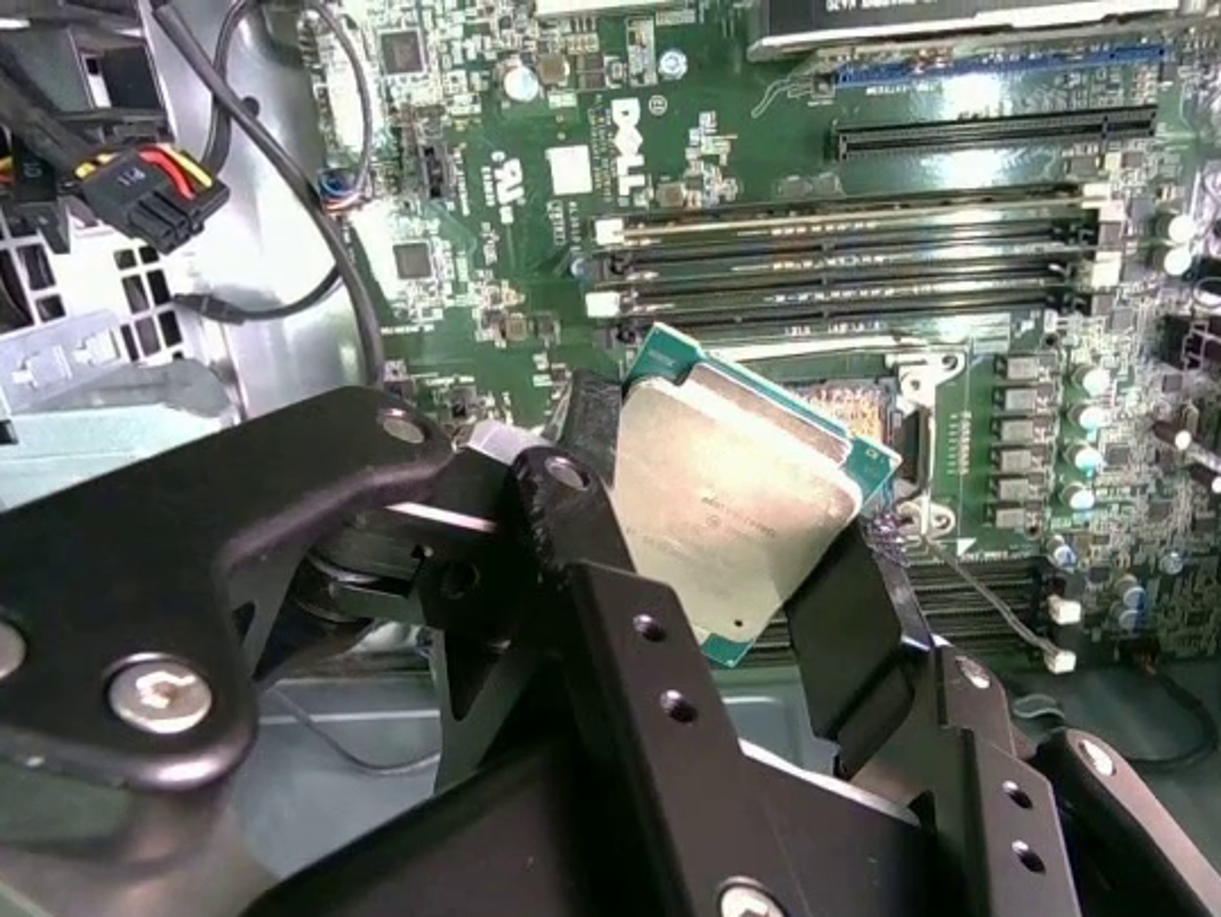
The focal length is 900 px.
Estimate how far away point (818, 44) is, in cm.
20.2
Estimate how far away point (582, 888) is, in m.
0.068
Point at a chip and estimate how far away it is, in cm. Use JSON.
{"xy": [400, 46], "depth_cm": 25.8}
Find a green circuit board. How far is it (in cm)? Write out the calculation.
Pixel: (536, 137)
Opposite edges: (380, 305), (1162, 335)
Apparent span = √((1162 - 380)² + (335 - 305)²) = 783 px
Physical span ≈ 25.0 cm
Depth = focal length · physical span / apparent span = 900 · 25.0 / 783 = 28.7 cm
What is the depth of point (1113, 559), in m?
0.315
